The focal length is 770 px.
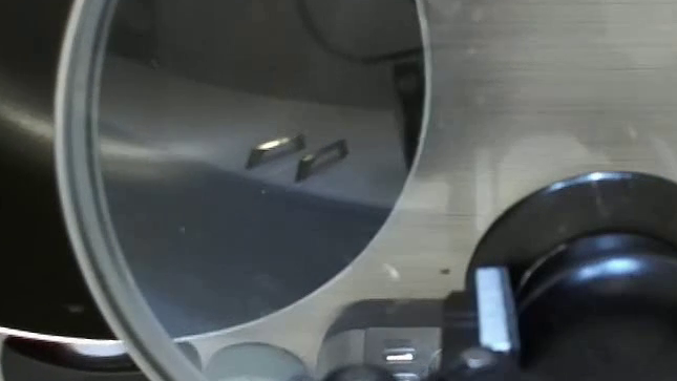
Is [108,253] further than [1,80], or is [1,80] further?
[1,80]

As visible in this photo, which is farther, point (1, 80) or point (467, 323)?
point (1, 80)

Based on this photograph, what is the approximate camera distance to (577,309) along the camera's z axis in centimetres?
14.6

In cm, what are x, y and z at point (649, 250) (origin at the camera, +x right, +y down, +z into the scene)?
(6.3, 1.2, 14.8)

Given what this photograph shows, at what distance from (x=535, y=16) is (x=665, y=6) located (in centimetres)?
5.7

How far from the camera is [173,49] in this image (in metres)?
0.181

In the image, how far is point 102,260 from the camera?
208 mm

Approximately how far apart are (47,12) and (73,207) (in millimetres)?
174

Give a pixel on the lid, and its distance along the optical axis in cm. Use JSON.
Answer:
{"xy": [576, 53], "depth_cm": 33.8}

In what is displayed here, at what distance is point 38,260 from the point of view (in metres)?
0.349

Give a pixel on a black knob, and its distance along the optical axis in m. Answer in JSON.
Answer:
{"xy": [623, 336], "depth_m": 0.146}

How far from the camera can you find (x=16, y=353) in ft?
1.130

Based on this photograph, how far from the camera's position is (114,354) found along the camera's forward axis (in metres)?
0.340

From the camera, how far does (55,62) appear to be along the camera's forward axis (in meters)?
0.360

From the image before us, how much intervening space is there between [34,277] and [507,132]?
21.7 cm

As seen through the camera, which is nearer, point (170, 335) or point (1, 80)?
point (170, 335)

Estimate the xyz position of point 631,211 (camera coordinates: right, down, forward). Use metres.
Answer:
(0.062, 0.004, 0.155)

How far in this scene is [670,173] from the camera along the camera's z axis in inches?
14.75

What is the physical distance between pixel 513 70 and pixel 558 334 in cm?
21.8
